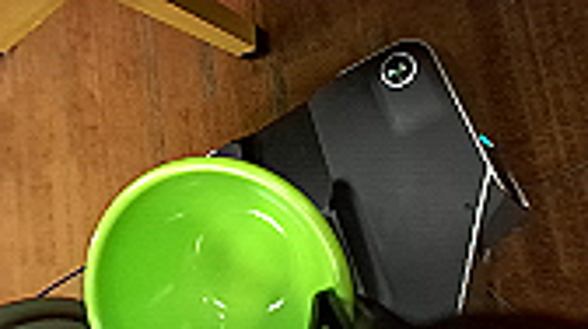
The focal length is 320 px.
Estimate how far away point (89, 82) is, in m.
1.526
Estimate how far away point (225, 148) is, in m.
0.720
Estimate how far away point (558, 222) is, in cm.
61.0
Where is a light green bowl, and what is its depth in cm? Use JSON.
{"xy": [211, 257], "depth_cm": 16.6}
